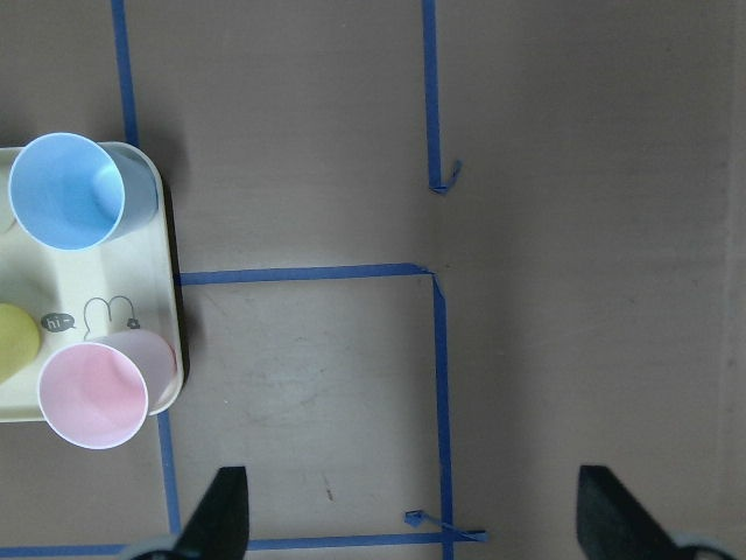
Prompt: Which vertical adjustment, up or down in the camera picture, aims the jaws straight at the blue cup at pixel (x=78, y=193)? Return JSON.
Response: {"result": "up"}

Prompt: How should I move — left/right, up/down — so the gripper aims at the tray at pixel (x=107, y=288) in inches? Return JSON. Use signs: + is right and down.
Response: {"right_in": -9.3, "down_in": -0.8}

Prompt: If the hand keeps moving straight where it points, how far until the fingertips are level with the pale pink plastic cup at pixel (x=99, y=387) in inches? Return JSON.
Response: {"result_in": 10.3}

Prompt: Give the depth of the tray at pixel (x=107, y=288) relative to the camera. Answer in inches. Return JSON.
Response: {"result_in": 17.7}

Prompt: Side offset from my fingertips to the blue cup at pixel (x=78, y=193) in inches? Return JSON. Positive means right.
Response: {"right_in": -9.6}

